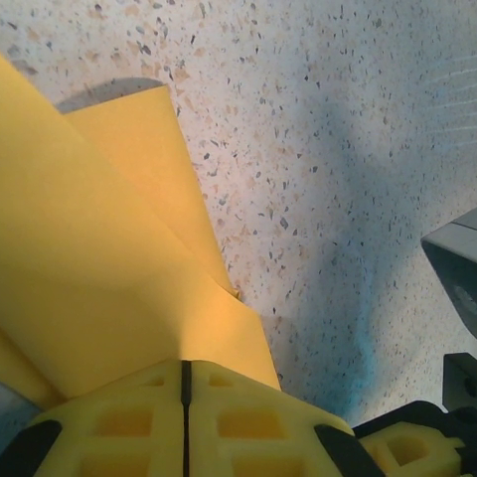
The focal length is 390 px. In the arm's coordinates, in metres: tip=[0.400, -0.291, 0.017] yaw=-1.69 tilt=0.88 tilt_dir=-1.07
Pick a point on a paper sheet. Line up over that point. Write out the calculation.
Paper sheet: at (43, 248)
Going straight down, the gripper lands at: (170, 373)
Gap right in the image ~ -0.034 m
Gap up in the image ~ 0.032 m
Image right, in the arm's axes = (cos(yaw), sin(yaw)) = (cos(-1.69), sin(-1.69)) = (-0.119, -0.993)
Image up, in the arm's axes = (-sin(yaw), cos(yaw)) = (0.993, -0.119)
Move = gap right * image right + gap up * image up = -0.034 * (-0.119, -0.993) + 0.032 * (0.993, -0.119) = (0.036, 0.030) m
New position = tip + move = (0.400, -0.291) + (0.036, 0.030) = (0.436, -0.261) m
Length of the move = sqrt(0.036**2 + 0.030**2) = 0.047 m
Lined up before moving (within 0.02 m)? 0.047 >= 0.02, so no
